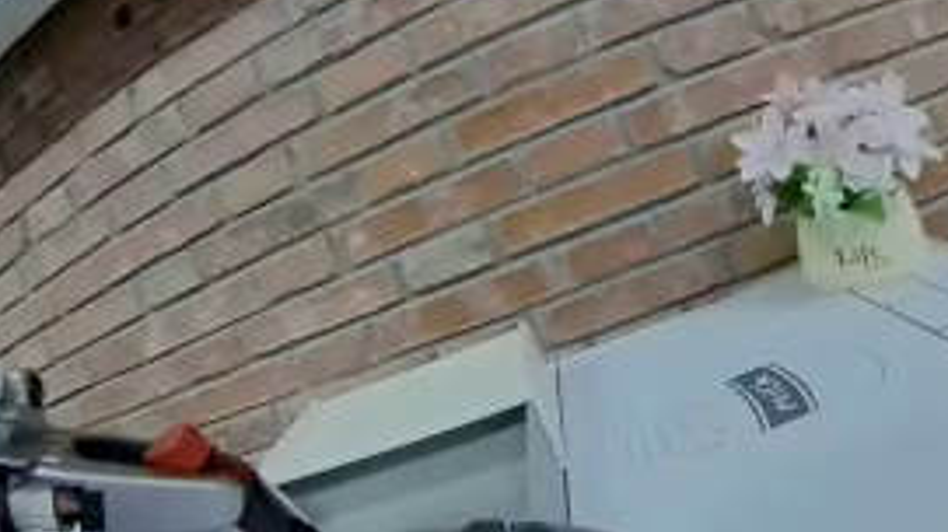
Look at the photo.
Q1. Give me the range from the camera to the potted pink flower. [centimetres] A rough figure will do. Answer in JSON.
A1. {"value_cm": 38}

